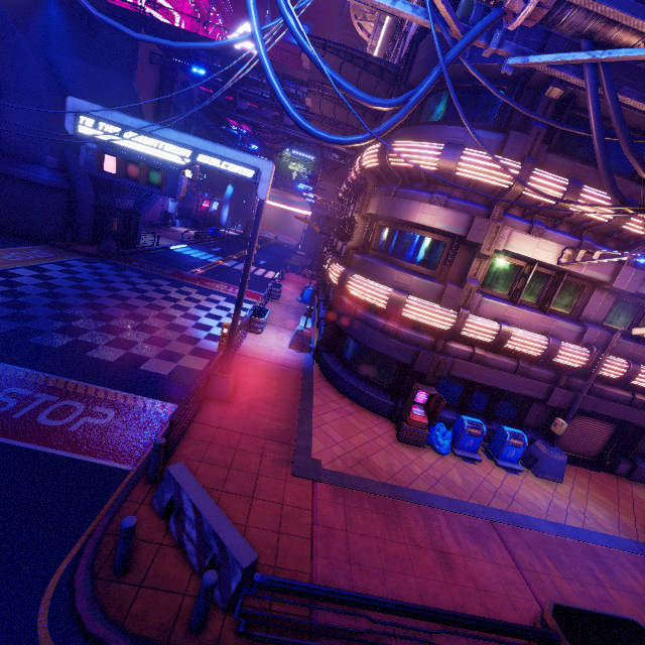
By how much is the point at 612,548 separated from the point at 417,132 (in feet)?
45.4

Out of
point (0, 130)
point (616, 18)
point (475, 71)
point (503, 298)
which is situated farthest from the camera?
point (0, 130)

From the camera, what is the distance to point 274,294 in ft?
78.0

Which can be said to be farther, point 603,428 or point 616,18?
point 603,428

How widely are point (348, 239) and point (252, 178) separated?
14007mm

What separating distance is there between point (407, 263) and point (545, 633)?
31.7 feet

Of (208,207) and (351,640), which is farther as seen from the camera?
(208,207)

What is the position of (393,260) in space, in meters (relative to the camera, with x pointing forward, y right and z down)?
(12.04, 2.65, -2.31)

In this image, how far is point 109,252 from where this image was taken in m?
22.7

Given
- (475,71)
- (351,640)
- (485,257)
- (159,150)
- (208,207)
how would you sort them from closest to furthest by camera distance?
1. (351,640)
2. (475,71)
3. (159,150)
4. (485,257)
5. (208,207)

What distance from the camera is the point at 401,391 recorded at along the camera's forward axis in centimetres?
1234

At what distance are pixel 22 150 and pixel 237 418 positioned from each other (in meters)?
23.3

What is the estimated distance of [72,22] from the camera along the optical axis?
17.9m

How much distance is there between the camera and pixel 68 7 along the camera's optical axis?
16.2 meters

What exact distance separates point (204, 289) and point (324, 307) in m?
8.22

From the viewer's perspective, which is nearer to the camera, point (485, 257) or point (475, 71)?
point (475, 71)

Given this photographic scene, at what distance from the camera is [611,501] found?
11406mm

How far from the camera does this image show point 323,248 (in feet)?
79.0

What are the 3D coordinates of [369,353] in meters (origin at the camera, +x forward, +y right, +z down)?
(13.06, 1.90, 1.25)

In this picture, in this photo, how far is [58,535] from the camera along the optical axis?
562cm

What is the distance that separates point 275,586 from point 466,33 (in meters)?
10.3

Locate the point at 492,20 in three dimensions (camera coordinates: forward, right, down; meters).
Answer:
(6.18, 3.26, -5.79)

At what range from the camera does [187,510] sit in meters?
5.87
